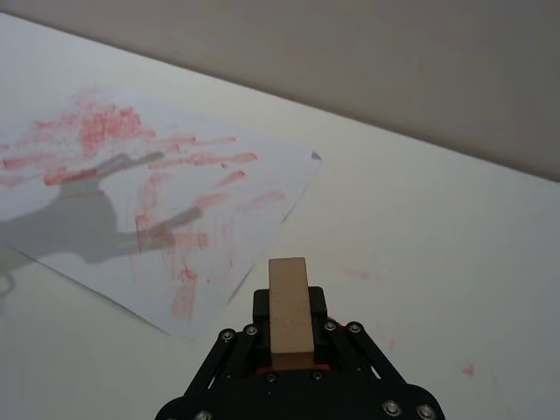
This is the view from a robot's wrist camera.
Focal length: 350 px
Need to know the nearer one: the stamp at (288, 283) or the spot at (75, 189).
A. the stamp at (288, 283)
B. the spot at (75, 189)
A
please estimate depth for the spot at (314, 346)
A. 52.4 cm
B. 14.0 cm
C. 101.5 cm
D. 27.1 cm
B
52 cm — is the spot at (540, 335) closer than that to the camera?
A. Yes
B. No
A
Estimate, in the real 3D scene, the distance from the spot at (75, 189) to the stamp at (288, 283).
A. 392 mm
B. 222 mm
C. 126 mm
B
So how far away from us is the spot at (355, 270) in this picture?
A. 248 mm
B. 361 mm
A
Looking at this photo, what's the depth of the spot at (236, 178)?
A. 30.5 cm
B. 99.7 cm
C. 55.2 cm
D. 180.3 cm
A
